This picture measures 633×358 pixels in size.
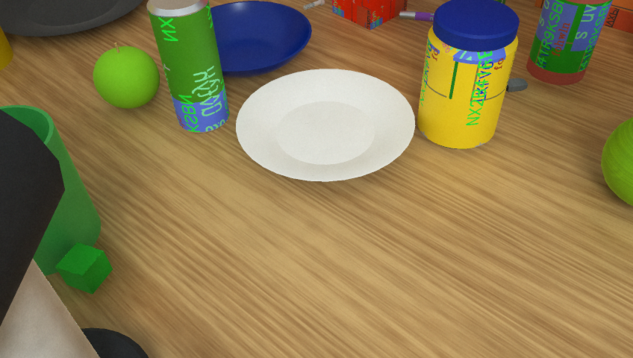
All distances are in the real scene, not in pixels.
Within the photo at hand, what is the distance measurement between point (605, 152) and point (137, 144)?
16.78 inches

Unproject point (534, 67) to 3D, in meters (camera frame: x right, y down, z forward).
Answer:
(0.239, -0.122, 0.583)

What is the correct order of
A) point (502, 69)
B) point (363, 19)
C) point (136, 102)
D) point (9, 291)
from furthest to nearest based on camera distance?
point (363, 19) → point (136, 102) → point (502, 69) → point (9, 291)

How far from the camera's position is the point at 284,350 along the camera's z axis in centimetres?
36.7

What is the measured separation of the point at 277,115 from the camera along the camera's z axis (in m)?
0.543

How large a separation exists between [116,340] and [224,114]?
0.261 m

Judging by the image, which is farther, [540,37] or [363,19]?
[363,19]

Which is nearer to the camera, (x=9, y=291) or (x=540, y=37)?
(x=9, y=291)

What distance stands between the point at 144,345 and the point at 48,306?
145 mm

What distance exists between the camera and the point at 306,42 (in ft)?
1.942

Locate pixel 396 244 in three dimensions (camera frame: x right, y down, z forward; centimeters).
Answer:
(6.5, 5.3, 42.9)

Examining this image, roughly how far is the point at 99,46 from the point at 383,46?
35.3 centimetres

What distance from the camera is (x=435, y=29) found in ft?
1.466

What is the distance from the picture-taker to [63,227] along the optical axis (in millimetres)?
402

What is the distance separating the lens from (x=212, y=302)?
1.299 feet

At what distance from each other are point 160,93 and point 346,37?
9.31 inches

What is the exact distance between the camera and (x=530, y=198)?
459 mm

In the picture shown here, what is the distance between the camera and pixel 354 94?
1.836 ft

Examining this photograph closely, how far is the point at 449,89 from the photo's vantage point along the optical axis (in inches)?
18.05

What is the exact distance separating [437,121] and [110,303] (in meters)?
0.316

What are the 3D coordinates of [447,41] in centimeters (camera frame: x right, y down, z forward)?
(10.8, -11.3, 43.7)

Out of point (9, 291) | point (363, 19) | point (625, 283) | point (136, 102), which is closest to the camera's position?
point (9, 291)
